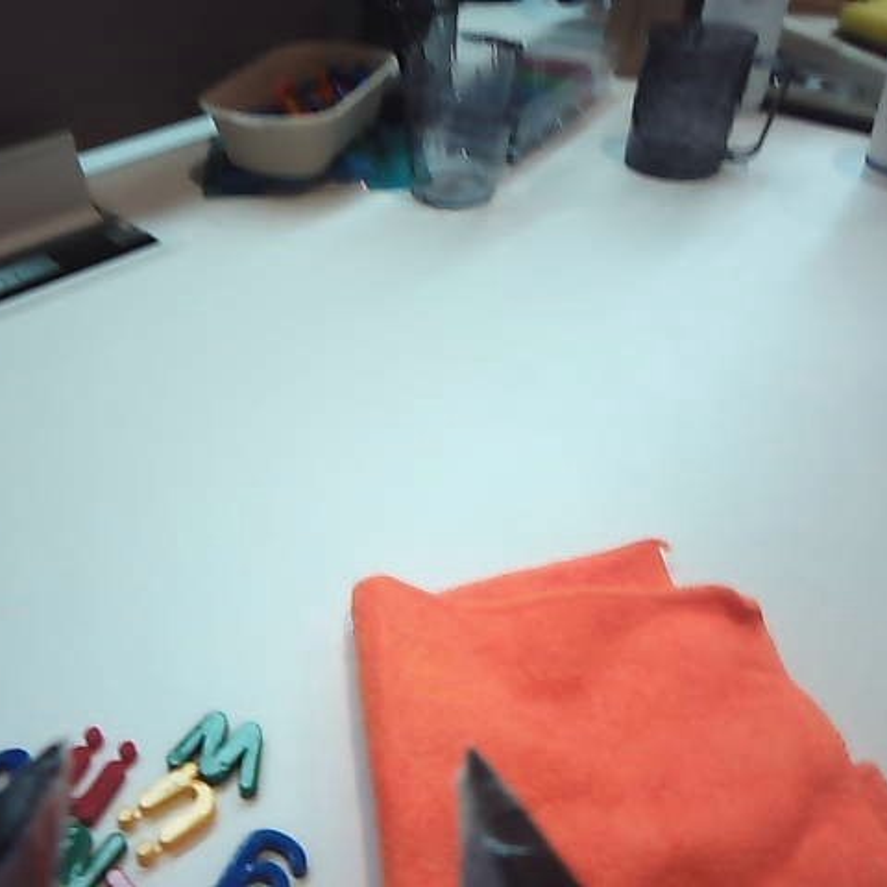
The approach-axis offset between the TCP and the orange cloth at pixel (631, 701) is 0.143 metres.
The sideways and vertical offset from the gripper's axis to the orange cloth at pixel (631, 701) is 0.106 metres to the right and 0.134 metres down.
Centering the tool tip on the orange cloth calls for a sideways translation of 0.106 metres to the right.
